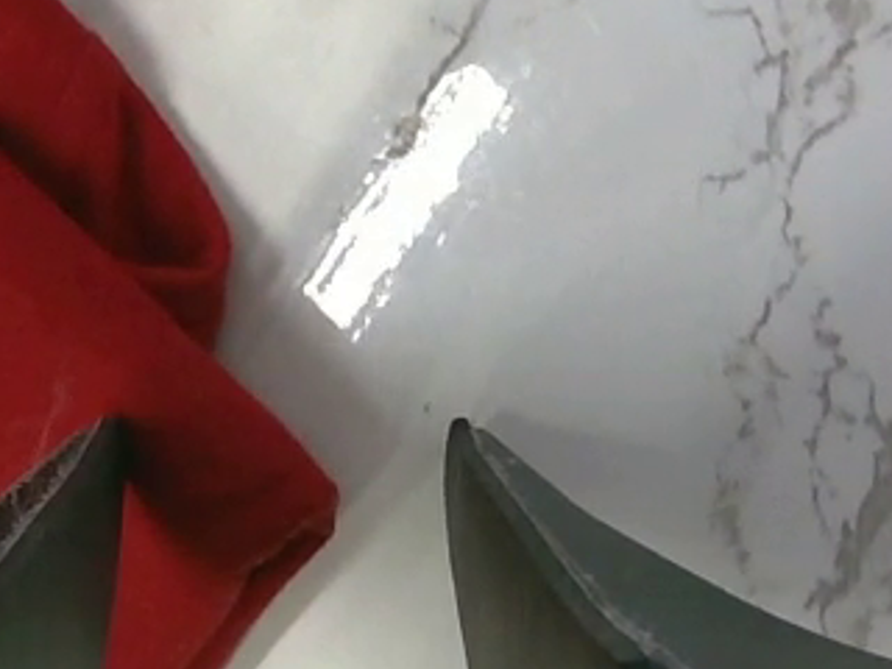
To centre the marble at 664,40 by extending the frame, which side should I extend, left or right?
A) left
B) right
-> B
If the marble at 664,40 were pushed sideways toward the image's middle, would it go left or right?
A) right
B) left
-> B
